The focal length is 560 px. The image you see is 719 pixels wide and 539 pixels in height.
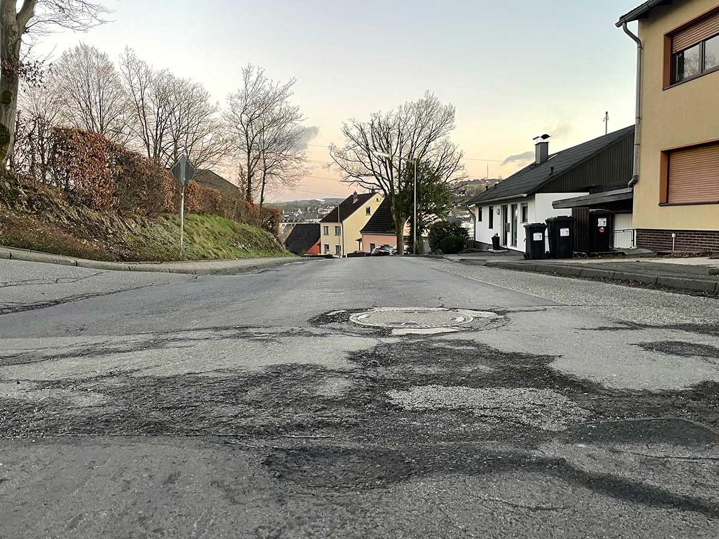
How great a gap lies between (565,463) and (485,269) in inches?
612

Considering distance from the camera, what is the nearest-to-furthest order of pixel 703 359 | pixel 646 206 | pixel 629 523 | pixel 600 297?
pixel 629 523
pixel 703 359
pixel 600 297
pixel 646 206

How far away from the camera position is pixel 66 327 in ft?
20.4

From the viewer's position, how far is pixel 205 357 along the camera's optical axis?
4.43 meters

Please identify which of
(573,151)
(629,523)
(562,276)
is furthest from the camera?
(573,151)

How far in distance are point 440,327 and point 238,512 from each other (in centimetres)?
383

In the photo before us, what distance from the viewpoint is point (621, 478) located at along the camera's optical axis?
7.56 feet

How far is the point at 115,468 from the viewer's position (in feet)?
7.89

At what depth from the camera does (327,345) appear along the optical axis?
4.81m

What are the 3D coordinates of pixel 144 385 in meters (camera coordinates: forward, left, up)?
(3.62, 1.38, -0.75)

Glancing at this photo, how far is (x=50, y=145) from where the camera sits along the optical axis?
1426 cm

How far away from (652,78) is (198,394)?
62.8ft

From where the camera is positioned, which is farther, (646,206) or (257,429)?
(646,206)

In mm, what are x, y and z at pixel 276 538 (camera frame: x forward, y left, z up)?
(1887, 278, -903)

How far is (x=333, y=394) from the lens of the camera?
3.41 metres

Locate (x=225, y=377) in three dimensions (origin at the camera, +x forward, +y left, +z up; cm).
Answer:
(378, 90, -73)

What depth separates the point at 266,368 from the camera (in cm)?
400

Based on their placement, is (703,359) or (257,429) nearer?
(257,429)

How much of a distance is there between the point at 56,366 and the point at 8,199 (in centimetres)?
1102

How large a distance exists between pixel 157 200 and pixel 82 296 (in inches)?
453

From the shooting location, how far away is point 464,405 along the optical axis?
323cm

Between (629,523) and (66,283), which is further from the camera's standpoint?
(66,283)

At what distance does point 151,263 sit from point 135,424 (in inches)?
505
